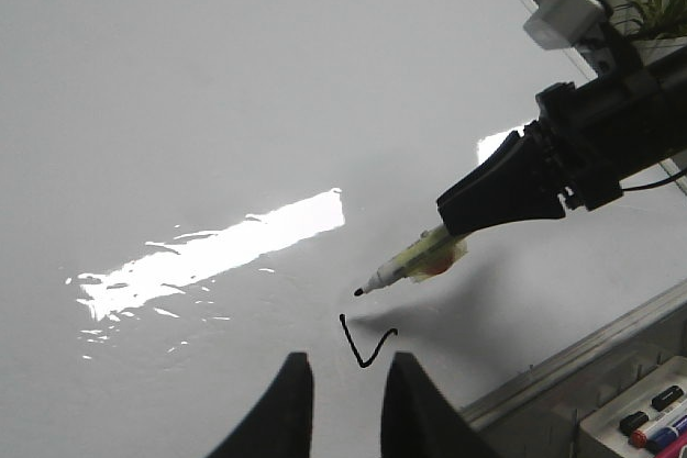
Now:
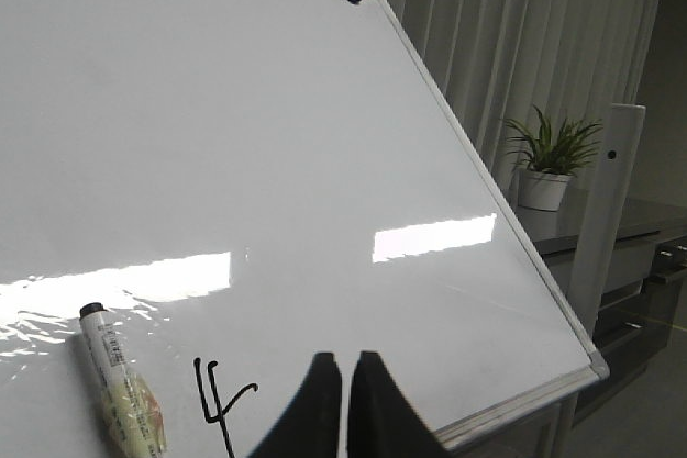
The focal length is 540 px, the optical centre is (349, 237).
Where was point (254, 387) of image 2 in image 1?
[394, 331]
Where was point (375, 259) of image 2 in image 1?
hidden
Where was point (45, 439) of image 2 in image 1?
[240, 399]
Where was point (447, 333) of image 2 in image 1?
[570, 250]
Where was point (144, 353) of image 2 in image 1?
[297, 317]
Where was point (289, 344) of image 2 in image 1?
[417, 288]
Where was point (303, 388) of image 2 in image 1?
on the gripper
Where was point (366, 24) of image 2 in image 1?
out of view
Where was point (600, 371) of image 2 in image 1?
out of view
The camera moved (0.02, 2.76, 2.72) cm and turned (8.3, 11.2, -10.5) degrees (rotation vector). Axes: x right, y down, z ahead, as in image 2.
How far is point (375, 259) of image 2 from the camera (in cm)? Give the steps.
Match in image 1: hidden, so can't triangulate
Depth by eye ≈ 50.9 cm
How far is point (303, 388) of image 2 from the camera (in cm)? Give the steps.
Match in image 1: it moves with the camera, so can't triangulate
Depth by eye ≈ 9.2 cm
